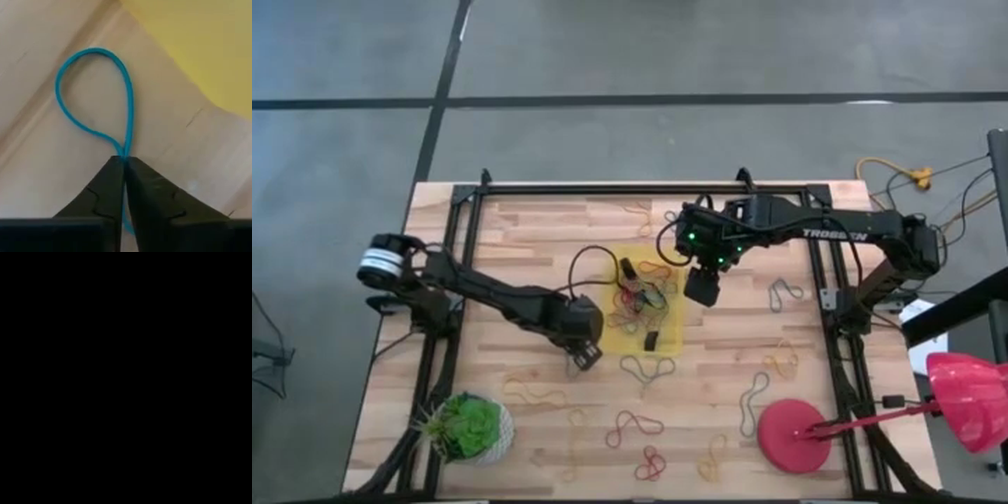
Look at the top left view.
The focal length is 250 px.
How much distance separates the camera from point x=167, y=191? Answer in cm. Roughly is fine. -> About 7cm
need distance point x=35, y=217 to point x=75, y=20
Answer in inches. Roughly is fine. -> About 3in
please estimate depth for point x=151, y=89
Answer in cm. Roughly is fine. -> About 9cm
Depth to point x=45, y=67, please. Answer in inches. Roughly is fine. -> About 3in
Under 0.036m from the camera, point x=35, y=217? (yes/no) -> No
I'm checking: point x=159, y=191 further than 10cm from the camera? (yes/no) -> No
